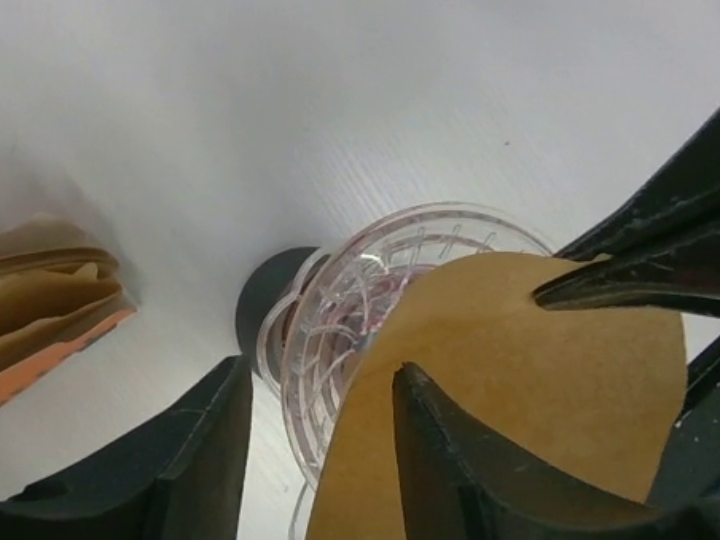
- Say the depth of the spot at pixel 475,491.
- 7.3 cm
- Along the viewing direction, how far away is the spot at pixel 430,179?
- 41.2 cm
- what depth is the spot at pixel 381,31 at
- 40.3 cm
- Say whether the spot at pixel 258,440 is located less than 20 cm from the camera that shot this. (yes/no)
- no
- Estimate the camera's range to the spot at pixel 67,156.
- 34.3 cm
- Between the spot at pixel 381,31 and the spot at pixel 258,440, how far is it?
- 26.9 cm
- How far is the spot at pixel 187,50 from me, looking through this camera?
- 36.5 cm
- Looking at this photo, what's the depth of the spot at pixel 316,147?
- 38.9 cm
